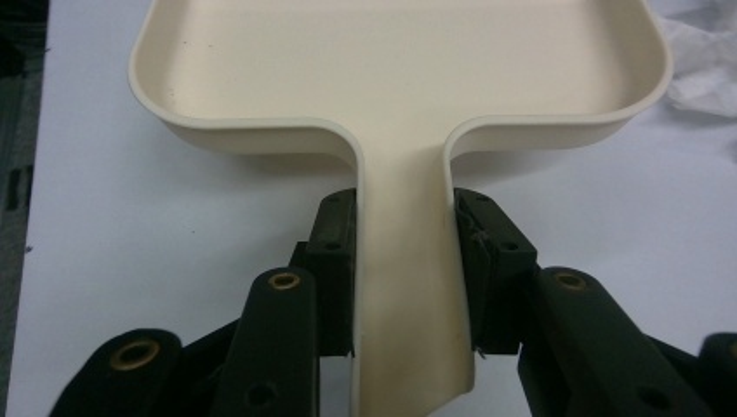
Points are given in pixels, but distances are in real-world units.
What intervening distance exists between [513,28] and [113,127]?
18.9 cm

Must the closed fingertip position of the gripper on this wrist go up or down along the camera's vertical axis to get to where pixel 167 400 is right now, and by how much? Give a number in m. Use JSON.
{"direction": "down", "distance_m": 0.019}

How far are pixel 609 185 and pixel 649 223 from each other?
0.022 metres

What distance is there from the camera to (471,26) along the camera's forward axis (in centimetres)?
14.1

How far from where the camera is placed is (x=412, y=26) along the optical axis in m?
0.142

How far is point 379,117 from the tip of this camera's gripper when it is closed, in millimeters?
37

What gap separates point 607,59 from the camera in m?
0.130

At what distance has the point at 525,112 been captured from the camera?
0.120 m

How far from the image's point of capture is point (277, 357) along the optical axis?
0.053 meters

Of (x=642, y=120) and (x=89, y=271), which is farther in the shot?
(x=642, y=120)

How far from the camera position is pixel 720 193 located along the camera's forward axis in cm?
16.5

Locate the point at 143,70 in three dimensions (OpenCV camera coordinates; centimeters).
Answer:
(-6.6, -4.1, 11.0)

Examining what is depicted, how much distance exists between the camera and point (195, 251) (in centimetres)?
15.6

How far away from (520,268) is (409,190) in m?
0.040

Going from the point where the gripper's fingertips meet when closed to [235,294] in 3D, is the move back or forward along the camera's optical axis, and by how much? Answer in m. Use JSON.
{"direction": "forward", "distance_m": 0.034}

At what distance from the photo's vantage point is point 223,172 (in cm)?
17.4

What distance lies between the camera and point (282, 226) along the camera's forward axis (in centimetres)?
16.1

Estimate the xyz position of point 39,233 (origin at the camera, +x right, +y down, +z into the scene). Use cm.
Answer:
(-14.2, 1.1, 16.1)

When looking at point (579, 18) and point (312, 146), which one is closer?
point (312, 146)

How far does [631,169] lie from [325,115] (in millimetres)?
144

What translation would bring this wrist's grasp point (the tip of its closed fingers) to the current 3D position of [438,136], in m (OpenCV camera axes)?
(0.012, -0.029, 0.000)

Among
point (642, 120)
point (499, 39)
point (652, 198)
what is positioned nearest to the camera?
point (499, 39)

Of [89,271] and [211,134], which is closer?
[211,134]

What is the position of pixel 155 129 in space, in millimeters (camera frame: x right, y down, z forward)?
(-105, -39, 185)

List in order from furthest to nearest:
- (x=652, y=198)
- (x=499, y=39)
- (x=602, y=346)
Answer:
(x=652, y=198), (x=499, y=39), (x=602, y=346)

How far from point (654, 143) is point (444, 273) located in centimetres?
15.3

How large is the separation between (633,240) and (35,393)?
0.769 feet
